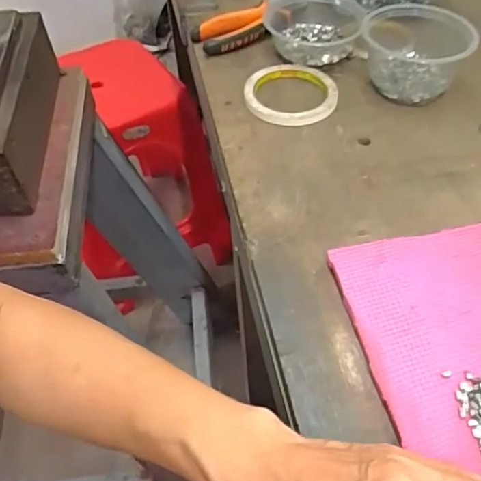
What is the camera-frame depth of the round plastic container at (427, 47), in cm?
57.4
